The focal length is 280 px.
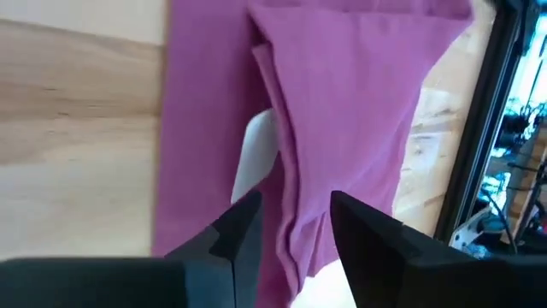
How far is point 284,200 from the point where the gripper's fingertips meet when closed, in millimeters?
25

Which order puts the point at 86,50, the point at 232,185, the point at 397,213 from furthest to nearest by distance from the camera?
the point at 397,213 > the point at 232,185 > the point at 86,50

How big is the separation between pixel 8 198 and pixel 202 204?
2.74 inches

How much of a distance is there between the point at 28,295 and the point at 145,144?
85mm

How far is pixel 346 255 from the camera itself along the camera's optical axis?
8.9 centimetres

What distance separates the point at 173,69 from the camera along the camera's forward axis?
111 millimetres

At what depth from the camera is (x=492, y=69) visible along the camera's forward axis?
0.339 metres

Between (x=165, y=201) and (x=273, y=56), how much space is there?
0.265 feet

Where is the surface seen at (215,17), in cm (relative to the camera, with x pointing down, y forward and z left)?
(-5.9, 11.6, 2.5)

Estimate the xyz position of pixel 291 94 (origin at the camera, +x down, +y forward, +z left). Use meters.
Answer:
(-0.029, 0.129, -0.007)

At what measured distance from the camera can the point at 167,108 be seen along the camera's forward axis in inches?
4.49

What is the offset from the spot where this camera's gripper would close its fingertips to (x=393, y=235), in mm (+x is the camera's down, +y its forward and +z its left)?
(1, -41, -19)

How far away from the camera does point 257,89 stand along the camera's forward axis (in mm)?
137

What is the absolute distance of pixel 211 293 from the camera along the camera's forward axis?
1.65 inches

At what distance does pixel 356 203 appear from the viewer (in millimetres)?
92

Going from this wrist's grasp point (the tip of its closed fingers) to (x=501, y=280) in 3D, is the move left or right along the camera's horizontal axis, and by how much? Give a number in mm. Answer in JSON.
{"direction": "right", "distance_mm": 21}

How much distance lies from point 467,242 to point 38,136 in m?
0.535

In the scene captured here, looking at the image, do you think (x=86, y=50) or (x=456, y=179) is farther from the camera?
(x=456, y=179)

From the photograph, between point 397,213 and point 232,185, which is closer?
point 232,185

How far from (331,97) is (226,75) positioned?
0.058 meters

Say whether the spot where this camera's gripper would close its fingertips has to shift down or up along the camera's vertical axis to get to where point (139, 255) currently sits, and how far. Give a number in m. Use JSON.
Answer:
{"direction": "down", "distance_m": 0.025}

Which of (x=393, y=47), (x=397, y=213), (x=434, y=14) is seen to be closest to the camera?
(x=393, y=47)

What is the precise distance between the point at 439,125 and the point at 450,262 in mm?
303

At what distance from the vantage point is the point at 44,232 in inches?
3.86

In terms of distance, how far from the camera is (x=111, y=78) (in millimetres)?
99

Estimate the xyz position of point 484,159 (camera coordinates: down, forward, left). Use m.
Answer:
(0.004, 0.377, -0.287)
